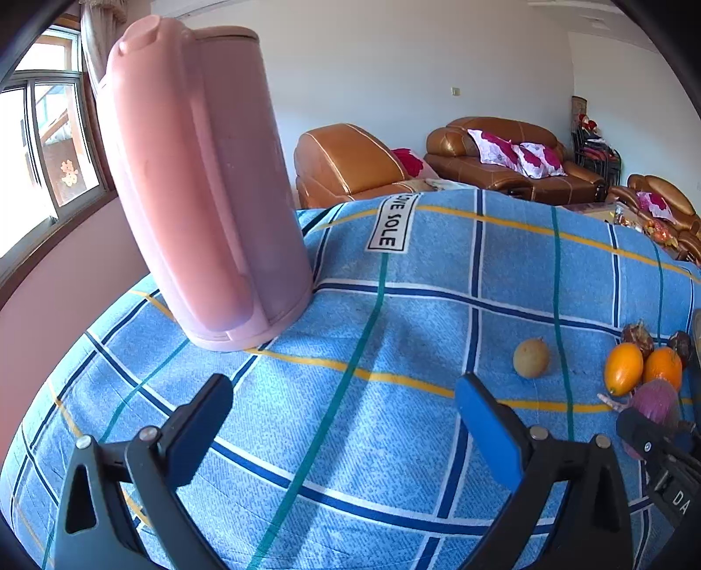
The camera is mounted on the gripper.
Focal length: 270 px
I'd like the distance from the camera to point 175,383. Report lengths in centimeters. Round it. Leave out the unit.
17
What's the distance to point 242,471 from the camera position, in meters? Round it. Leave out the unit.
0.12
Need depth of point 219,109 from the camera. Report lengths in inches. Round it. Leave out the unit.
4
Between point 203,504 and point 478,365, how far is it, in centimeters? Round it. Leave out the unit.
20
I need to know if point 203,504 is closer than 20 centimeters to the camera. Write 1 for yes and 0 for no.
1
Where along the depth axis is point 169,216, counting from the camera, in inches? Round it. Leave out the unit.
3
